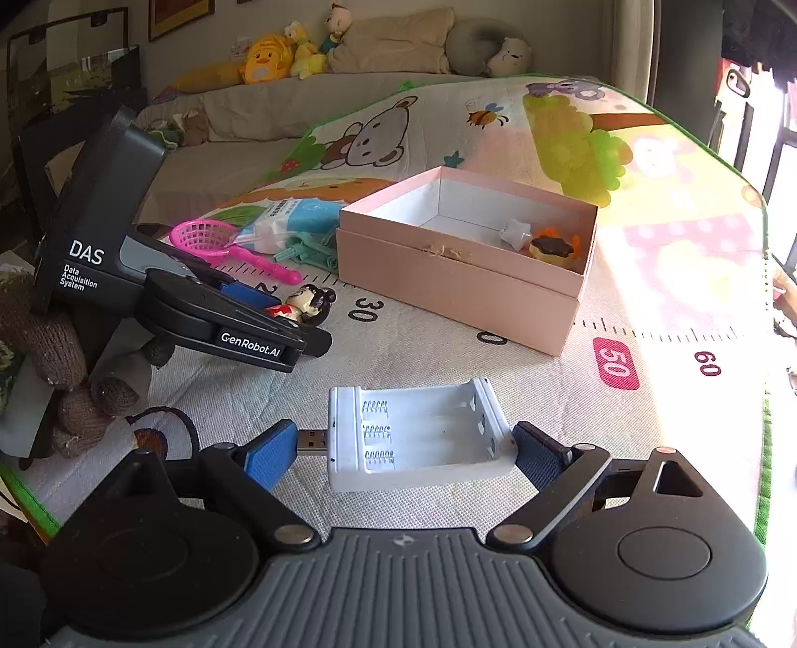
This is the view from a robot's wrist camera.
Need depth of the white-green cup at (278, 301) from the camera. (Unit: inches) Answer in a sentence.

I don't see any white-green cup in this image.

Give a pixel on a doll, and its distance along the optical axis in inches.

(304, 307), 10.2 in

